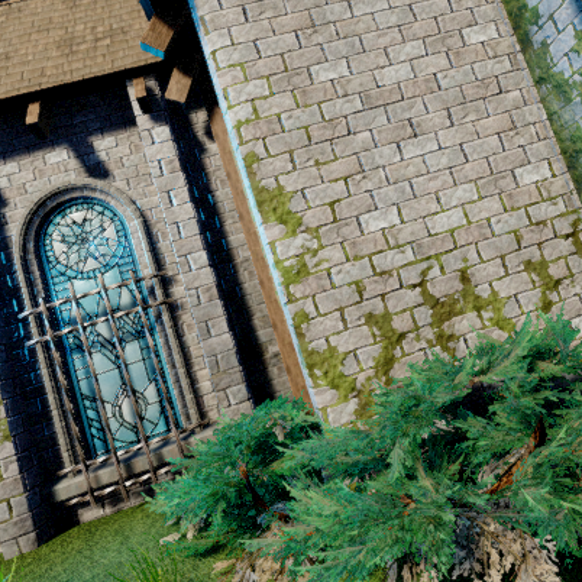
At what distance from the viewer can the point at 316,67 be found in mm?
4252

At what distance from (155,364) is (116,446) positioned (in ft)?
4.38

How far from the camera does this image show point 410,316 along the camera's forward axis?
413cm

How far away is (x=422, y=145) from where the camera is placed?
422cm

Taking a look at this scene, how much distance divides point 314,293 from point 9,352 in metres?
5.06

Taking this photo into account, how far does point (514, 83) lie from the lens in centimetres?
428

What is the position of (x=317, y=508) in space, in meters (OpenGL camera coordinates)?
(0.17, -1.20, -2.70)

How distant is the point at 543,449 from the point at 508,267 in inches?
87.4

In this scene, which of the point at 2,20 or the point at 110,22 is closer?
the point at 110,22

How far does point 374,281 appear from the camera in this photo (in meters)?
4.15

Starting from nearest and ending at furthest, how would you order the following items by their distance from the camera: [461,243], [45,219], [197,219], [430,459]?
[430,459] → [461,243] → [197,219] → [45,219]

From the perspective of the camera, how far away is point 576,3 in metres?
3.41

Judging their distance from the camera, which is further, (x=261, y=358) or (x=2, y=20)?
(x=2, y=20)

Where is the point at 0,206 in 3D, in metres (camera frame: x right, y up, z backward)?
(-4.22, 1.28, -7.15)

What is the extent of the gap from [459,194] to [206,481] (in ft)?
11.4

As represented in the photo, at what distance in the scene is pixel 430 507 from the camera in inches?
90.9

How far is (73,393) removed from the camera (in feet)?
23.2

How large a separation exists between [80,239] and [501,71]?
20.2 ft

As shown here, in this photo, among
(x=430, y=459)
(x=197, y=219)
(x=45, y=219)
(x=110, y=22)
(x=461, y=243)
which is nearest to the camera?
(x=430, y=459)

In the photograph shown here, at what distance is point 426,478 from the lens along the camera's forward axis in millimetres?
2723

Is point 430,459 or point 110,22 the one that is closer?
point 430,459

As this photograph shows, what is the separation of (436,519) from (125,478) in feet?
18.4

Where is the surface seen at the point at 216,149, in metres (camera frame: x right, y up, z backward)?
(-1.14, 2.24, -7.24)
